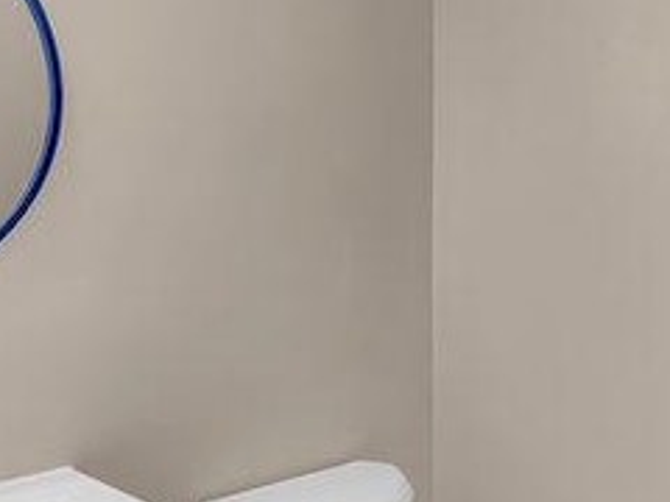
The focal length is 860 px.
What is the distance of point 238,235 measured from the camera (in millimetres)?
1601

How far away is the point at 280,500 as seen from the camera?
5.12 ft

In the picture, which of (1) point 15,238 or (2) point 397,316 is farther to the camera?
(2) point 397,316

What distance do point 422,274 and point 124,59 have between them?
2.79ft

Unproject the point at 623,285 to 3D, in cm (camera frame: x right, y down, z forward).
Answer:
(56, 7, 164)

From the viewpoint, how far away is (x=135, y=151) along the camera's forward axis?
1451mm

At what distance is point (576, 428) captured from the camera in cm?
173

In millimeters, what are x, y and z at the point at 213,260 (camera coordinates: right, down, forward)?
(-213, 15, 1566)

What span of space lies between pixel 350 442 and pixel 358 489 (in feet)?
0.69

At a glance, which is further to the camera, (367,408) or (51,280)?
(367,408)

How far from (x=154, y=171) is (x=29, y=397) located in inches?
16.1

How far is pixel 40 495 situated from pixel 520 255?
3.38ft

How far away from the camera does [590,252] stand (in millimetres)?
1693

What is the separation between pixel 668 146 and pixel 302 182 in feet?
2.29

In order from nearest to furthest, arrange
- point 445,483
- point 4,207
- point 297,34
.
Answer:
1. point 4,207
2. point 297,34
3. point 445,483

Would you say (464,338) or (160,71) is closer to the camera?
(160,71)

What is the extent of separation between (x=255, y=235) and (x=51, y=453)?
512mm

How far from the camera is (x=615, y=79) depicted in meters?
1.63

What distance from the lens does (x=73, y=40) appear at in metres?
1.37

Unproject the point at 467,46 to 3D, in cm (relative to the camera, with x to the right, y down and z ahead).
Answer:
(30, -46, 190)

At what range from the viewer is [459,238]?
1.94 metres

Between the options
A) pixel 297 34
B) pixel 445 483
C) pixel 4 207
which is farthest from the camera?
pixel 445 483

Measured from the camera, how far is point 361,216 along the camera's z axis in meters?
1.82
